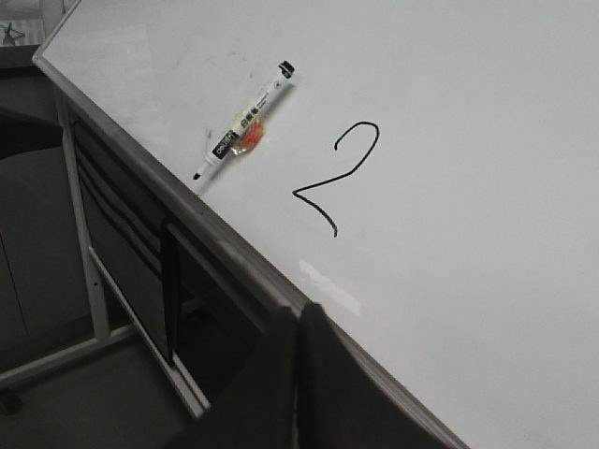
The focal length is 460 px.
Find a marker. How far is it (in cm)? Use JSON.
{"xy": [271, 89], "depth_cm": 41.5}
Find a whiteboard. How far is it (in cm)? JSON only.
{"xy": [459, 267], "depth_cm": 28.6}
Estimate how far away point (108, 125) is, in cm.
58.0
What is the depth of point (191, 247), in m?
0.514
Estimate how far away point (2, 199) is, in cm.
98.4
